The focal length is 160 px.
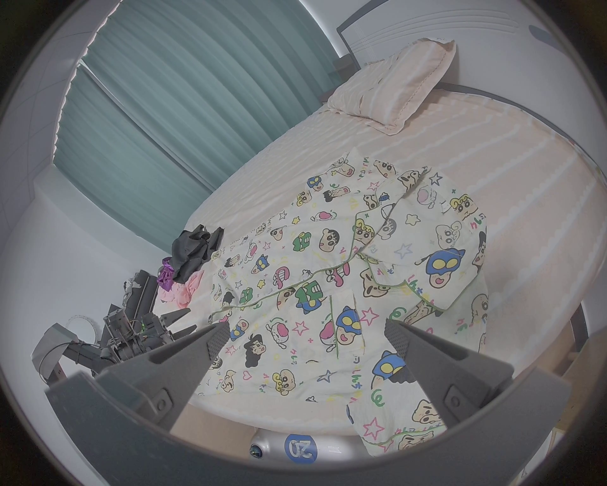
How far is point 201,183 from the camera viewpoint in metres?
1.546

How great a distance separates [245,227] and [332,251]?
35.8cm

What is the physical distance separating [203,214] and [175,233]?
1.387 meters

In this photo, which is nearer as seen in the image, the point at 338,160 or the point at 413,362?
the point at 413,362

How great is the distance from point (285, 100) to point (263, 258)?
1.473m

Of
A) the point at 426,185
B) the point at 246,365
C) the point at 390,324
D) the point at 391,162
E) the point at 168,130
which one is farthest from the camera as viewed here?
the point at 168,130

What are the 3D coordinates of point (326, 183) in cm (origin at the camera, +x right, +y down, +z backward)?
(5.7, -14.4, -37.7)

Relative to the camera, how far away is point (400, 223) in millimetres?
234

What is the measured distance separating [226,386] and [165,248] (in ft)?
9.243

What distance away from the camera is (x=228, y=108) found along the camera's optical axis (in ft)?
3.576

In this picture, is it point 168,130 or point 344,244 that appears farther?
point 168,130

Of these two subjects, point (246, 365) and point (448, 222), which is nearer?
point (448, 222)

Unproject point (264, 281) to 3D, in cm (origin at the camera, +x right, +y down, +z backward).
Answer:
(-8.2, 8.0, -33.8)

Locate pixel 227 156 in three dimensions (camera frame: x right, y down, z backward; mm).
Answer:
(-739, -858, -1413)

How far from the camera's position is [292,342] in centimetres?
23.3

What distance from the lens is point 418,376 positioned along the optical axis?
0.051 metres

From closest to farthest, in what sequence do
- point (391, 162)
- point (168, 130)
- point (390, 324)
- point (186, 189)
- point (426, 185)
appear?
point (390, 324)
point (426, 185)
point (391, 162)
point (168, 130)
point (186, 189)

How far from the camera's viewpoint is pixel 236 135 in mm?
1285

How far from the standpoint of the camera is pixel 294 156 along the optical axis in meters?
0.646

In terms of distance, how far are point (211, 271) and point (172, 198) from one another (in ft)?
5.724

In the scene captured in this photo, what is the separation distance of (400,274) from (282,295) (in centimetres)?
20.1

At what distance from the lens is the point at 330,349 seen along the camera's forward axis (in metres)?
0.198

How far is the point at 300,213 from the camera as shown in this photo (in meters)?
0.387
